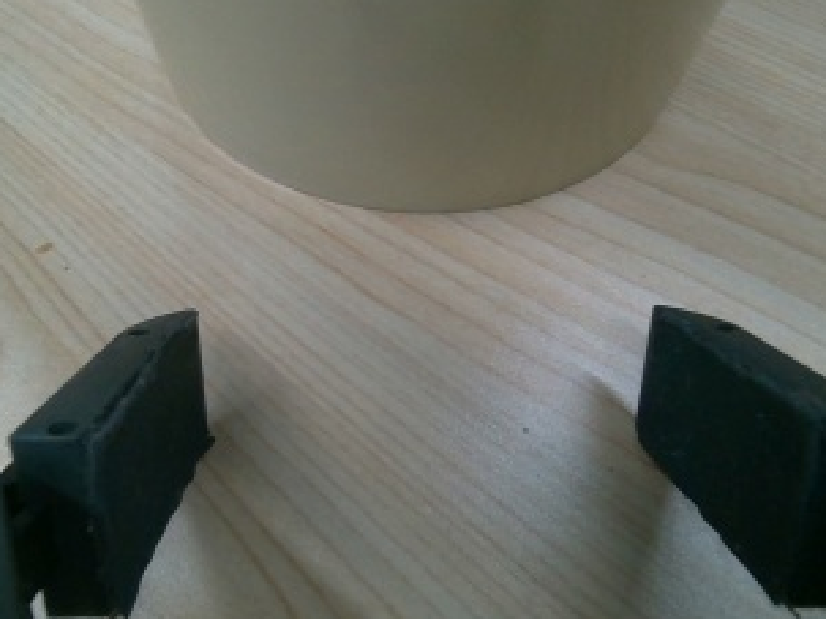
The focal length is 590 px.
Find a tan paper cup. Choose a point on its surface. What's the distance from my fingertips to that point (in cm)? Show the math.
Where the fingertips would meet: pixel (419, 334), depth ~ 11.2 cm
Tan paper cup: pixel (415, 91), depth ~ 10.0 cm
Ahead = object depth - fingertip depth = 10.0 - 11.2 = -1.2 cm
Right of the fingertips ~ -0.2 cm
Down from the fingertips ~ -4.2 cm
Distance = sqrt(ahead**2 + right**2 + down**2) = sqrt((-1.2)**2 + (-0.2)**2 + (-4.2)**2) = 4.4 cm
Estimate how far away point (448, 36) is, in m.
0.091
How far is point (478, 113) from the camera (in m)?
0.104
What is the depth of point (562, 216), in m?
0.126
